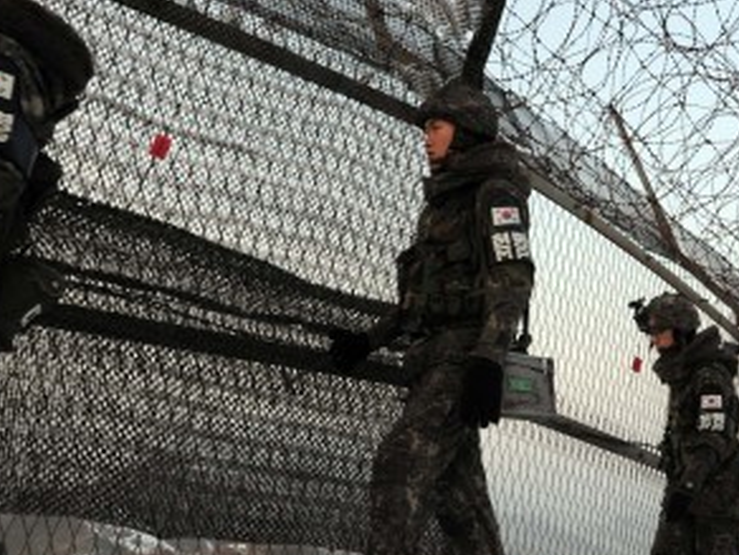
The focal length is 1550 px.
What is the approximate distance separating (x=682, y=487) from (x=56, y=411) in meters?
3.04

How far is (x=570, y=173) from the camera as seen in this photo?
594cm

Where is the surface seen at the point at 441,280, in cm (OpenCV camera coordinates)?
(19, 1, 418)

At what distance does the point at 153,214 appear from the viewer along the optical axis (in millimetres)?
4147

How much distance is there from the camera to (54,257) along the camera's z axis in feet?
13.0

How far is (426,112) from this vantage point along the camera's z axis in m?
4.25

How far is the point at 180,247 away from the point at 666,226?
288 cm

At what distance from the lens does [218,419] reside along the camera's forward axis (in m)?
4.42

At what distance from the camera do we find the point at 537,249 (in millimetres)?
5715

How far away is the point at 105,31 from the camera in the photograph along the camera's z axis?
4055mm

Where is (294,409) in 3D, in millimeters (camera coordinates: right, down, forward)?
(-221, 392, 4670)

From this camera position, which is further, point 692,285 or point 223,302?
point 692,285

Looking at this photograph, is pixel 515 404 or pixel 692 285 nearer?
pixel 515 404

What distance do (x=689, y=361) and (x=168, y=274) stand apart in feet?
9.22

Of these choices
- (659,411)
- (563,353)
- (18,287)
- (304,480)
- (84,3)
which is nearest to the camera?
(18,287)

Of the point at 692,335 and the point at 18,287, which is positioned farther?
the point at 692,335

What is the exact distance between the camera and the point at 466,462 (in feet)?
13.6

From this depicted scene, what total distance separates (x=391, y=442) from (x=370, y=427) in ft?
3.34

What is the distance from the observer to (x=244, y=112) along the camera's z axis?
4.44 meters

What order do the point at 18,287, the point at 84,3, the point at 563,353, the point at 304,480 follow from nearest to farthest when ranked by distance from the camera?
the point at 18,287 < the point at 84,3 < the point at 304,480 < the point at 563,353

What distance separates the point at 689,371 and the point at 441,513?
7.95 feet

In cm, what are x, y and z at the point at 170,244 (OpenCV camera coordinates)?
(-53, -9, 419)

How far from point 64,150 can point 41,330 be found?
0.46 meters
